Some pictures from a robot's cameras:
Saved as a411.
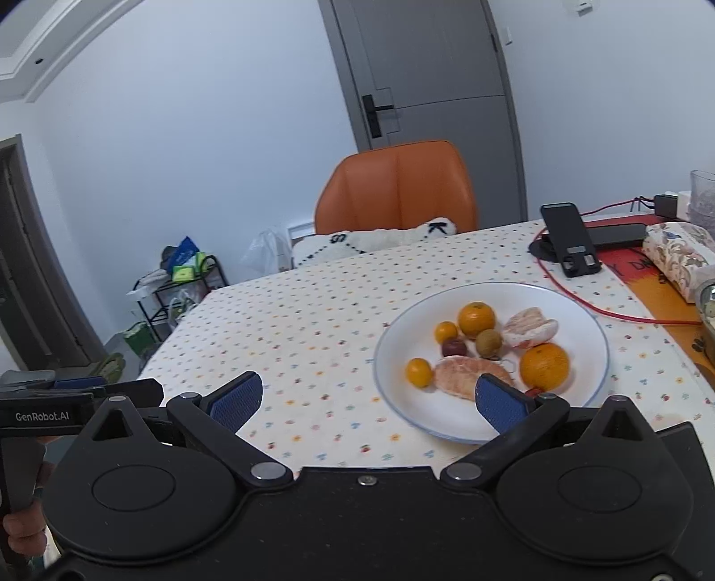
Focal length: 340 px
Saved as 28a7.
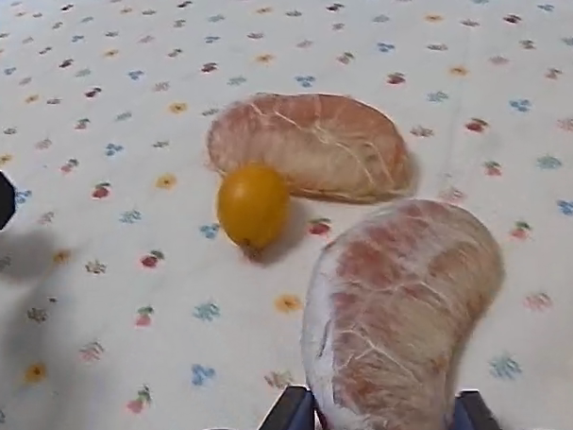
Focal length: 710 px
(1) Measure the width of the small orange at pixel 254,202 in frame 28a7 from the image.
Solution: 1 in
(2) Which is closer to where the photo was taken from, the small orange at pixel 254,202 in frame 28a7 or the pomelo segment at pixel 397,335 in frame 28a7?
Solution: the pomelo segment
